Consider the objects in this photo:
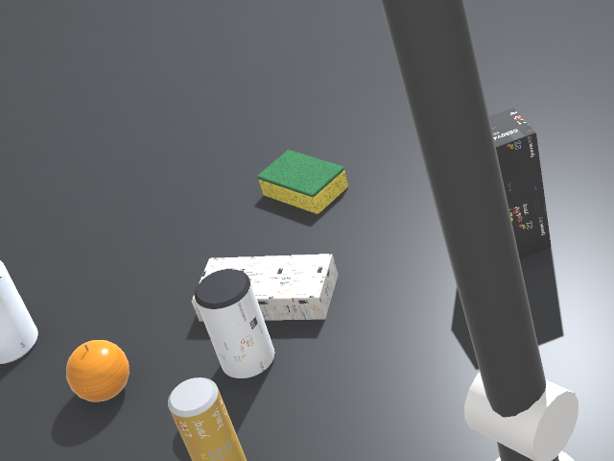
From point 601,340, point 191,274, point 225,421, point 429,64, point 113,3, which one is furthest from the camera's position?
point 113,3

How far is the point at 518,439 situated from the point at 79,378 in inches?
22.04

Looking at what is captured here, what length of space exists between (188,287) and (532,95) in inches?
22.89

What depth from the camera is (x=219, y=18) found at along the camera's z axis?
2.106m

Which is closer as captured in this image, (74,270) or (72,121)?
(74,270)

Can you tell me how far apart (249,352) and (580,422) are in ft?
1.246

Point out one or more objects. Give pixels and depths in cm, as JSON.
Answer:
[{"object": "can", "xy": [235, 323], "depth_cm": 129.1}]

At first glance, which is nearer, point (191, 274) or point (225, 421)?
point (225, 421)

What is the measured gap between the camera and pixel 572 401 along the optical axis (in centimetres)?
102.3

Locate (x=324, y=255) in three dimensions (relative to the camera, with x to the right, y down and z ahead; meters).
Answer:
(0.022, 0.032, 1.435)

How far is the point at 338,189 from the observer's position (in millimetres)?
1583

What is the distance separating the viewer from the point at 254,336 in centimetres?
131.5

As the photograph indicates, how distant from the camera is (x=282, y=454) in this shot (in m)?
1.244

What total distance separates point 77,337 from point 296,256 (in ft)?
1.003

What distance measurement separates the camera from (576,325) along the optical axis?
1.293 metres

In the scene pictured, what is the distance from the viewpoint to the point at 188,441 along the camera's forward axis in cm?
116.5

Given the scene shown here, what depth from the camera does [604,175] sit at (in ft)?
4.889

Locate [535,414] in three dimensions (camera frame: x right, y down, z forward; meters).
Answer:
(0.199, 0.160, 0.994)
